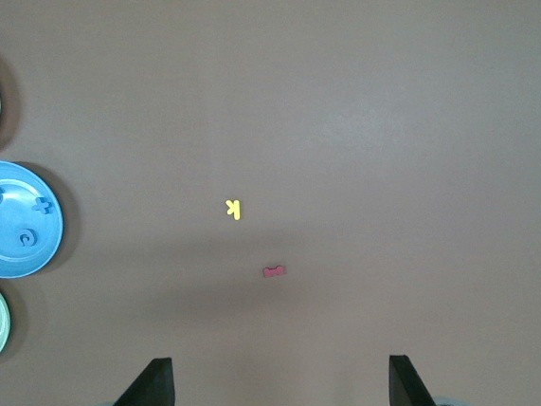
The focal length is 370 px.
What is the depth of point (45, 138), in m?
0.613
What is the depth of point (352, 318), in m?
0.666
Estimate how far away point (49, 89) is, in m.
0.601
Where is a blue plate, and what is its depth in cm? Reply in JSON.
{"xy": [24, 205], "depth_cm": 62.4}
